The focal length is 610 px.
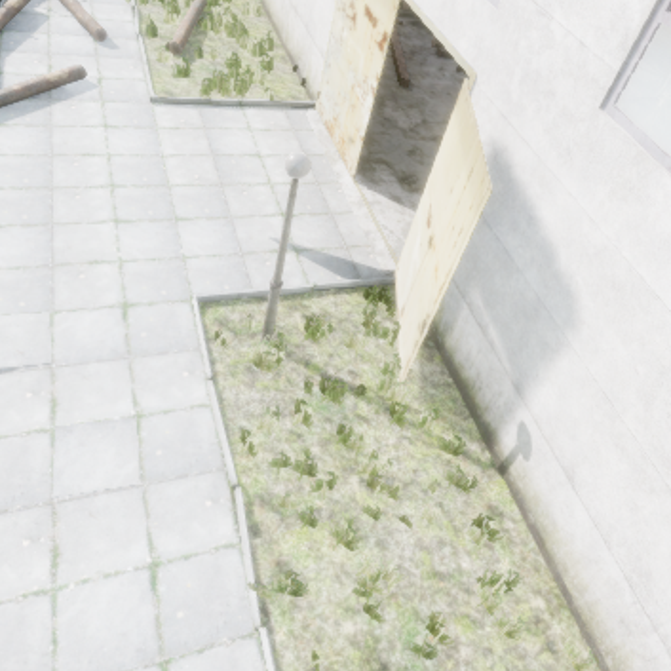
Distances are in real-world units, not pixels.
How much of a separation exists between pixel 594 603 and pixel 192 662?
4623 millimetres

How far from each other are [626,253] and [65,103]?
1160 centimetres

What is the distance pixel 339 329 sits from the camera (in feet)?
33.2

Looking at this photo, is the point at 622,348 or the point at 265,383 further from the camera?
the point at 265,383

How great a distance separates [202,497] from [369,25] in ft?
29.0

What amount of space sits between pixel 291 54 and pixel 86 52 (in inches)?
198

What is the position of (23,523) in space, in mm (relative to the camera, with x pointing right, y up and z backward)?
(-3524, -2102, -7330)

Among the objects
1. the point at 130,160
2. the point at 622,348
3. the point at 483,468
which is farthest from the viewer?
the point at 130,160

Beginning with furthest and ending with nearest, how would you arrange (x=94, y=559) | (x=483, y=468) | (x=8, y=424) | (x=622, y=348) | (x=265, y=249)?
(x=265, y=249)
(x=483, y=468)
(x=8, y=424)
(x=94, y=559)
(x=622, y=348)

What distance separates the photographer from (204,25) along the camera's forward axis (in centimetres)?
1599

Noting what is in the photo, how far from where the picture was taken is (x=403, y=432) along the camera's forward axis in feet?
29.7

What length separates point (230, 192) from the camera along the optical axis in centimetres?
1187

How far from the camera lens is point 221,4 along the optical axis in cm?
1740

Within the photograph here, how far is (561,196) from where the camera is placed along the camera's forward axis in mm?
6947

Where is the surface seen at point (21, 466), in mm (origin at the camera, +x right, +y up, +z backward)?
(-3771, -1546, -7737)

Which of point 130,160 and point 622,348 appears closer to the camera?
point 622,348

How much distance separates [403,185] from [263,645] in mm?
9325

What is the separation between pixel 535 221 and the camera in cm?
745

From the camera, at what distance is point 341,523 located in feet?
26.3

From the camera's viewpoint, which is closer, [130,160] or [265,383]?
[265,383]

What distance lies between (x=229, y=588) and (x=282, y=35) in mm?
14465

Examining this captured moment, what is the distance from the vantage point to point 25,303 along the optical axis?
928 centimetres

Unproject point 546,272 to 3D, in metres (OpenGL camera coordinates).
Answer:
(2.63, 0.80, -7.38)
